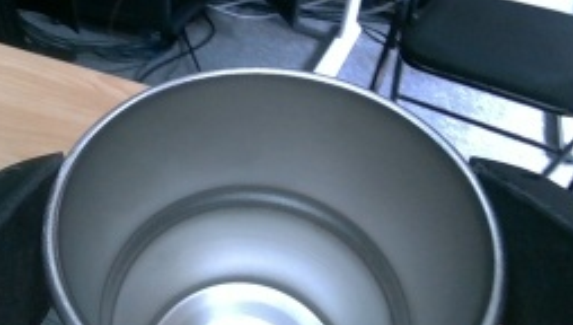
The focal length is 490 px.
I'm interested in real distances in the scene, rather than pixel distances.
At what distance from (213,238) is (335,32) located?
1924mm

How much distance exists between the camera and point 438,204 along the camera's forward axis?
0.10 metres

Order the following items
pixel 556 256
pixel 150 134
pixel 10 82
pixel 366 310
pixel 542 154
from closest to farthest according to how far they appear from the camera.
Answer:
pixel 556 256
pixel 150 134
pixel 366 310
pixel 10 82
pixel 542 154

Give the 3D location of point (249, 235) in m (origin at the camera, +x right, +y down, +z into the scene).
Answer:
(-0.010, 0.020, 0.133)

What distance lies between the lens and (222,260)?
134 millimetres

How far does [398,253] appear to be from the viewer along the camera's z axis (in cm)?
10.9

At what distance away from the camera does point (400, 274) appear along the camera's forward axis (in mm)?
109

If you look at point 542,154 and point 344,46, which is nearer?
point 542,154

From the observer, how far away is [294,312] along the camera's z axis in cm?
13.5

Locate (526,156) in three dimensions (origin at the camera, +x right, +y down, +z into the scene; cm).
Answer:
(65.2, -1.6, 146.3)

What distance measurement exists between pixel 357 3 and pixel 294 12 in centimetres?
25.4

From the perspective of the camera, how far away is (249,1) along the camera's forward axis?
2113mm

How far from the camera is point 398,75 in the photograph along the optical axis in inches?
50.11

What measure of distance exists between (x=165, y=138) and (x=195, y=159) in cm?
1.2

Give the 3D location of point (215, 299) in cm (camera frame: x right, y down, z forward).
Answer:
(-2.0, 3.8, 13.4)

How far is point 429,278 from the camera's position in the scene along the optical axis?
0.10 metres

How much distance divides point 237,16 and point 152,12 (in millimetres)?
469

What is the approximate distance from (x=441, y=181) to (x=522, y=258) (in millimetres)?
21

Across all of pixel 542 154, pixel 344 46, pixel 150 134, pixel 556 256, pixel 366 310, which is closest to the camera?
pixel 556 256

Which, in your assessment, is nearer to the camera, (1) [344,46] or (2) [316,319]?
(2) [316,319]

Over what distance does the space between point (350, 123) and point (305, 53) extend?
1.76 meters

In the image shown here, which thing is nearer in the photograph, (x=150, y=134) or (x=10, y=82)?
(x=150, y=134)

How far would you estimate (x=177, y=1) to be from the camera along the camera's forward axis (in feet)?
5.79
